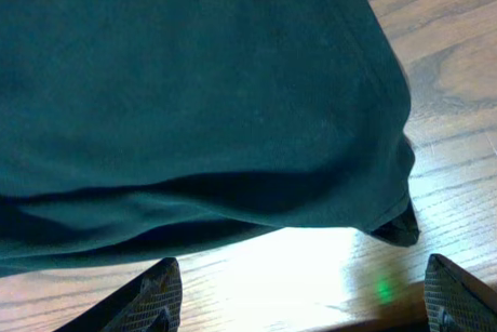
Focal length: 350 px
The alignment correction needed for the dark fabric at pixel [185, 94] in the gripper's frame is 7 cm to the left and 2 cm up.
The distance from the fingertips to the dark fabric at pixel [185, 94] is 14 cm.
